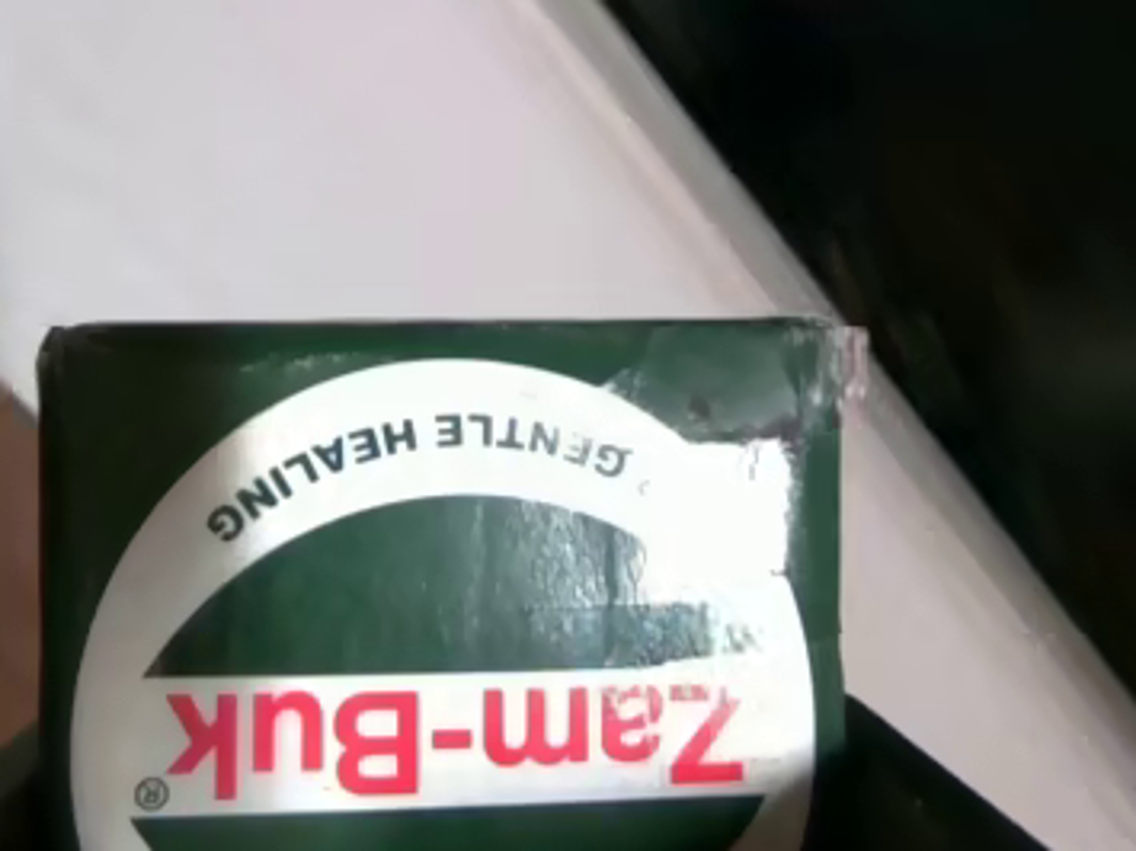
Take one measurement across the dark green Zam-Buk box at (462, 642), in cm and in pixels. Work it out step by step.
Actual size: about 5.7 cm
Edge pixels: (47, 645), (838, 640)
Size in pixels = sqrt((838 - 47)^2 + (645 - 640)^2) = 791 px
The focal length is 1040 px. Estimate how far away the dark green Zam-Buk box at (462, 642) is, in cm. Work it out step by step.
Depth = focal length * actual size / size in pixels = 1040 * 5.7 / 791 = 7.5 cm
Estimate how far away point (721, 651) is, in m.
0.076
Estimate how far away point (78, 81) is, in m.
0.482
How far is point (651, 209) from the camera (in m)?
0.470
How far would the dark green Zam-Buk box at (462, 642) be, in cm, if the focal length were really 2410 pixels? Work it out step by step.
Depth = focal length * actual size / size in pixels = 2410 * 5.7 / 791 = 17.4 cm
